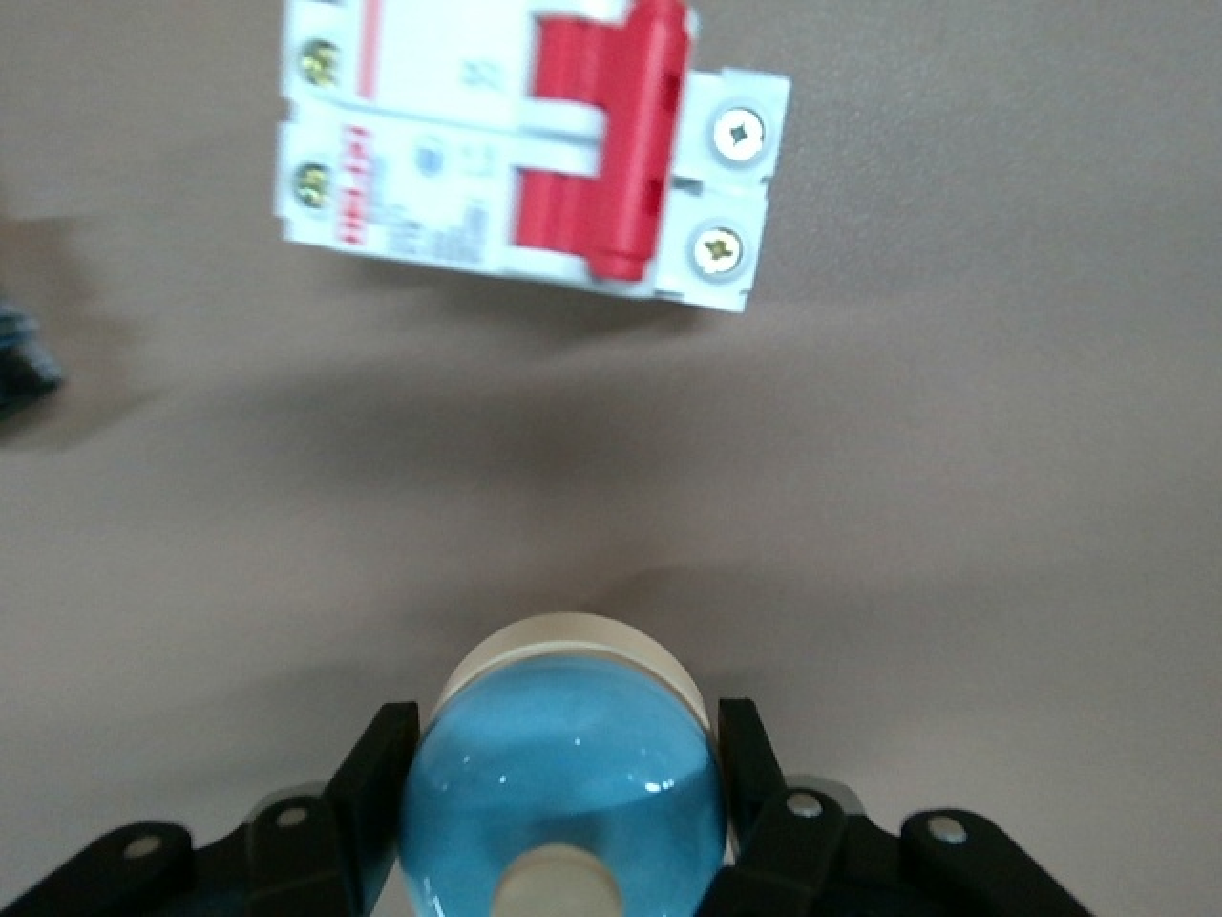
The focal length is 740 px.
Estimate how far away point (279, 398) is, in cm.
16.5
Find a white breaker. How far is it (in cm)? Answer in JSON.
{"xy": [417, 125], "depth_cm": 9.2}
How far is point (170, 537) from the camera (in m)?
0.17
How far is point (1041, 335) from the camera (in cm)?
15.9
